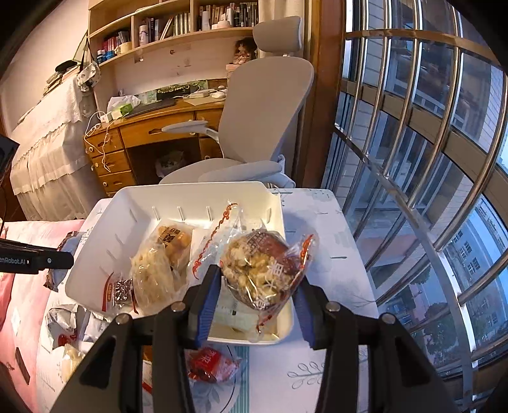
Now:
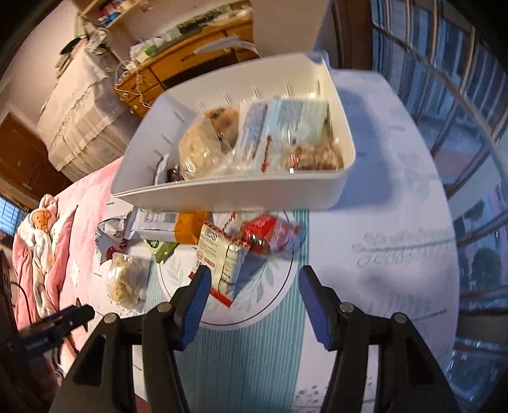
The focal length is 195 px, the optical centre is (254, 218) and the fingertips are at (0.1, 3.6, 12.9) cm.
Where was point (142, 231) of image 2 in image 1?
[96, 339]
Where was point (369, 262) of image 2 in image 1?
[302, 384]
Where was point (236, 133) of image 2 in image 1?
[186, 261]
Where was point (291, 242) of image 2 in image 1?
[233, 373]
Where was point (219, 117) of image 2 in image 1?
[173, 240]
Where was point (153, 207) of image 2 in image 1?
[105, 318]
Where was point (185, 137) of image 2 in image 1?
[139, 258]
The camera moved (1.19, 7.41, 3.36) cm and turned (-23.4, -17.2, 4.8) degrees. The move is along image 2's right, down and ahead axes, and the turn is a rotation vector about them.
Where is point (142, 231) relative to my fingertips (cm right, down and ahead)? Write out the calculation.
Match in image 1: (96, 339)
Lens distortion: too large to triangulate
Estimated depth: about 23.6 cm
Right of the camera: about -15.5 cm
Down from the camera: about 1.8 cm
From the fingertips = (right, down, depth) - fingertips = (-15.5, 1.8, 23.6) - (0.1, 3.6, 12.9) = (-15.6, -1.8, 10.7) cm
Between the fingers? no
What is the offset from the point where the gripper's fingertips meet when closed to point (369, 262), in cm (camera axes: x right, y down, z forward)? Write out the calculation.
Match in image 1: (302, 384)
Lens distortion: too large to triangulate
Estimated depth: about 18.0 cm
Right of the camera: about 12.4 cm
Down from the camera: about 4.8 cm
From the fingertips = (right, down, depth) - fingertips = (12.4, 4.8, 18.0) - (0.1, 3.6, 12.9) = (12.3, 1.2, 5.1) cm
Between the fingers? no
